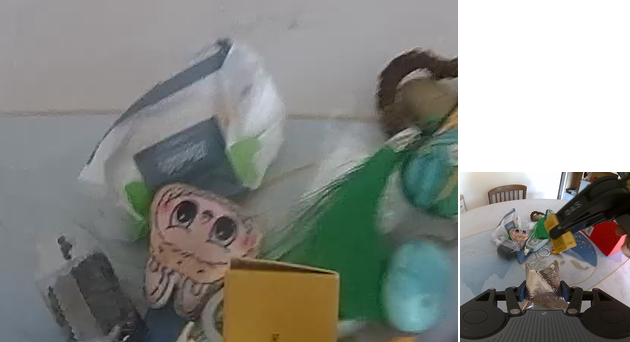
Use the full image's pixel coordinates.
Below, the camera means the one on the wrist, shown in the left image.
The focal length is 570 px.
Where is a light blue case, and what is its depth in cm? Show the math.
Position in the image: (418, 287)
Edges: (407, 333), (423, 240)
Apparent span = √((423 − 407)² + (333 − 240)²) = 94 px
Physical span ≈ 3.9 cm
Distance = focal length × physical span ÷ apparent span = 570 × 3.9 ÷ 94 = 23.6 cm
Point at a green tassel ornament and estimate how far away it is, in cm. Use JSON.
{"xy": [445, 161], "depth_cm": 22.3}
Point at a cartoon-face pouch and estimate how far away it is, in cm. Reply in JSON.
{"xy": [201, 238], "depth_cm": 24.3}
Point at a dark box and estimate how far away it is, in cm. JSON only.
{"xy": [96, 303], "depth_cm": 22.9}
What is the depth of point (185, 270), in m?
0.24
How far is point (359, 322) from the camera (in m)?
0.23
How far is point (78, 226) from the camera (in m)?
0.30
